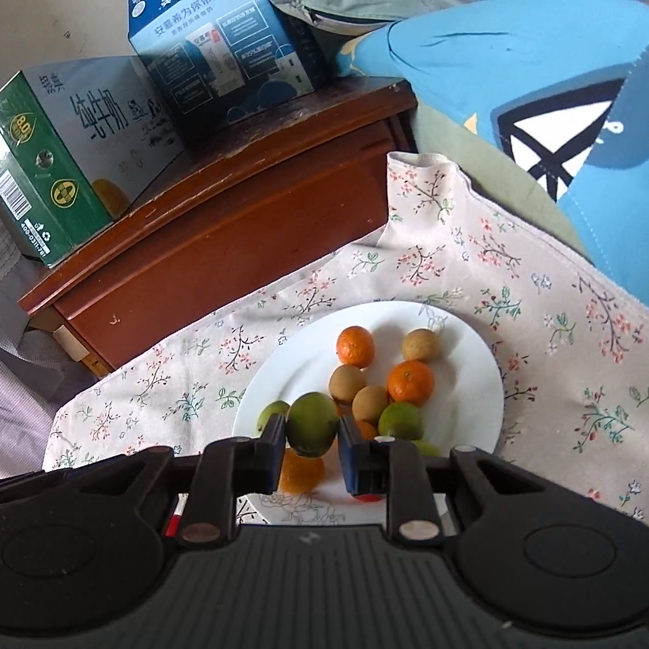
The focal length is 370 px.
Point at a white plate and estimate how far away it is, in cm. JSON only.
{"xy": [462, 411], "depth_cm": 23.1}
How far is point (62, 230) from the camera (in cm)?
31.7
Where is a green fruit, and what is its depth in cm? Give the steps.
Position in the image: (401, 420)
Edge pixels: (380, 416), (423, 424)
Span in pixels = sqrt((423 - 380)^2 + (424 - 416)^2) = 44 px
Real span ≈ 2.7 cm
Distance = focal length * real span / span in pixels = 370 * 2.7 / 44 = 22.7 cm
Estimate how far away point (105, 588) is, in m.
0.04
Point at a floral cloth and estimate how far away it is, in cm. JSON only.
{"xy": [609, 404], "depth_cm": 17.4}
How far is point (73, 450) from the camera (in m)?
0.39
